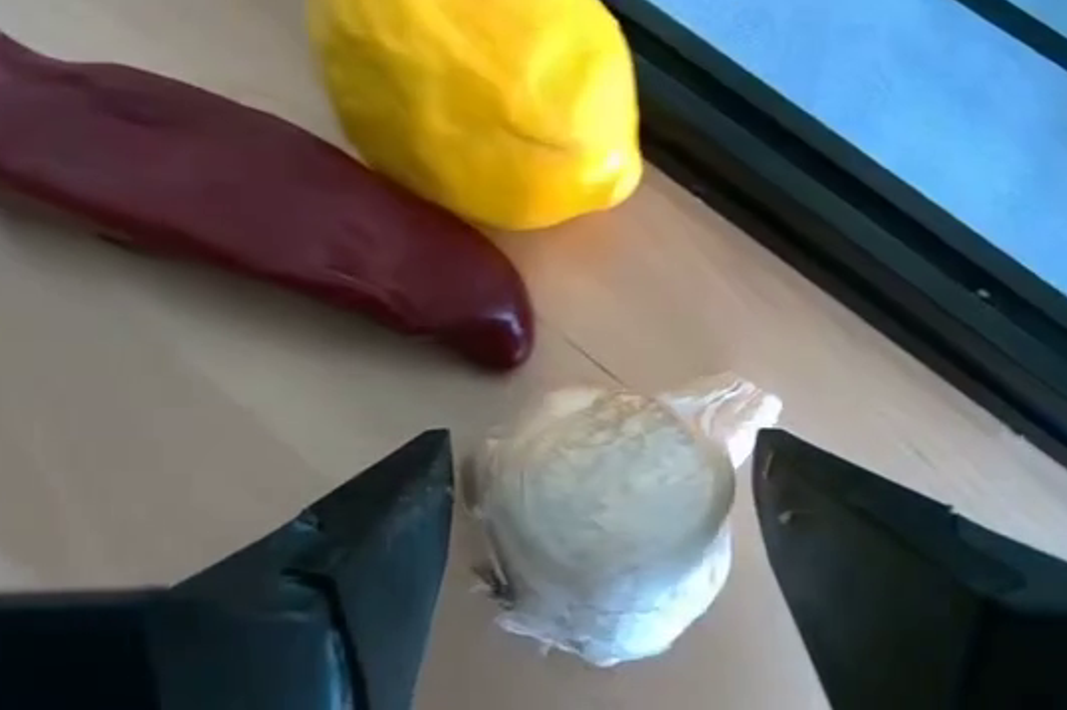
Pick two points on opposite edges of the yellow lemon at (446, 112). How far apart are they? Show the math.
Real size ~ 5.5 cm
Endpoints: (335, 112), (638, 112)
Size in the image = 638 - 335 = 303 px
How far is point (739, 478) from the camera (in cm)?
13.4
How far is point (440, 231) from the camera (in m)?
0.120
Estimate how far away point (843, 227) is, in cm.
13.7
